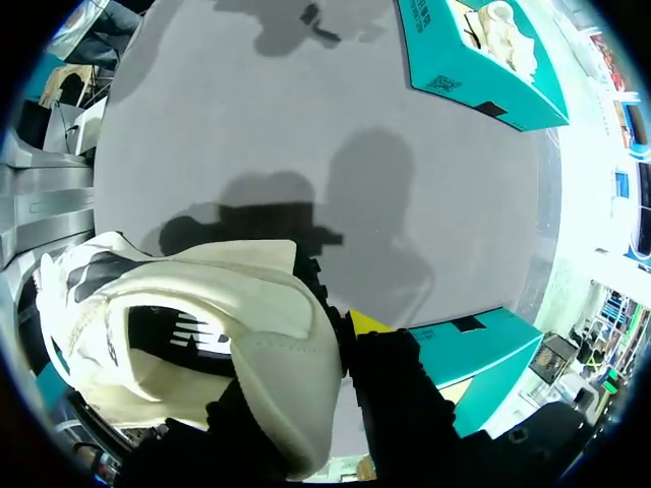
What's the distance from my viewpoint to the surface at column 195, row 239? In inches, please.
10.9in
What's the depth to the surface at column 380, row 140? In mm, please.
274mm
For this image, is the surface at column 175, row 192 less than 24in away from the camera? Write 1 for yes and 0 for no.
1
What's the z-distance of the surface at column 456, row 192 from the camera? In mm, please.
296mm
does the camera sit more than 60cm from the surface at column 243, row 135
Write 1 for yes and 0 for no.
0
